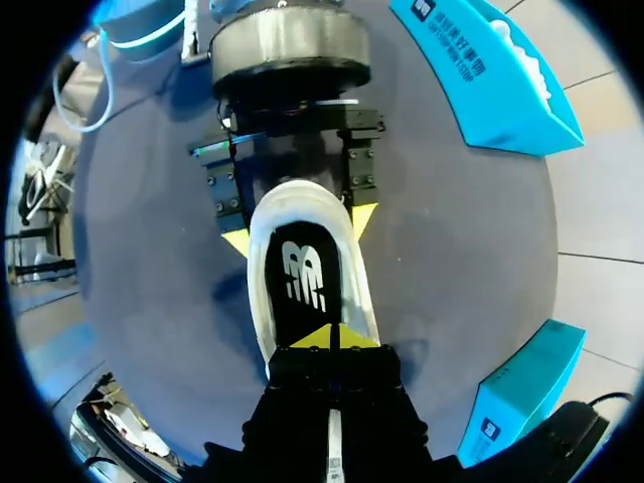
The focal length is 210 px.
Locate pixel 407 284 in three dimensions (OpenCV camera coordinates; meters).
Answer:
(0.078, 0.041, 0.222)

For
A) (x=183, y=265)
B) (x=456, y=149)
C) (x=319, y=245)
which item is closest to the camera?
(x=319, y=245)

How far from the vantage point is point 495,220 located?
0.802 feet

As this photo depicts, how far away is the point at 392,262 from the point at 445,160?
146mm

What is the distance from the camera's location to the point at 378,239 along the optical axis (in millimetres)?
214

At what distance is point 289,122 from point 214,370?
262mm

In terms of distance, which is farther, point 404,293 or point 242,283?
point 404,293

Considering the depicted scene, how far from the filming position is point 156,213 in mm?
170

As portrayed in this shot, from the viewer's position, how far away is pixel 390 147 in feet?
0.693

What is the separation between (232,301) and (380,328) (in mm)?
160

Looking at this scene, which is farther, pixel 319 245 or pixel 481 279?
pixel 481 279

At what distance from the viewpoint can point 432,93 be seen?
21.8 cm

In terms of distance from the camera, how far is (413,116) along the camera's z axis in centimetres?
21.5

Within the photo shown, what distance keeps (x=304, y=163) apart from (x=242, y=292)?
0.142 metres

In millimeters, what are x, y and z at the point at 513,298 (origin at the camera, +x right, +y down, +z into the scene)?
(310, 89, 265)

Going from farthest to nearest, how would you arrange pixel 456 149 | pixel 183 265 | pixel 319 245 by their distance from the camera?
pixel 456 149 → pixel 183 265 → pixel 319 245

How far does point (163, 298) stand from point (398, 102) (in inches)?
14.34

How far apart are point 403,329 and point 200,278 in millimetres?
229

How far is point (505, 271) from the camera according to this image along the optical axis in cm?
25.5

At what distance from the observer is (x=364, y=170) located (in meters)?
0.147

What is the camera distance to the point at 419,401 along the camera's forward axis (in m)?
0.242

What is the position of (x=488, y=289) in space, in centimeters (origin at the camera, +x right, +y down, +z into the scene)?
(22.4, 6.2, 24.8)
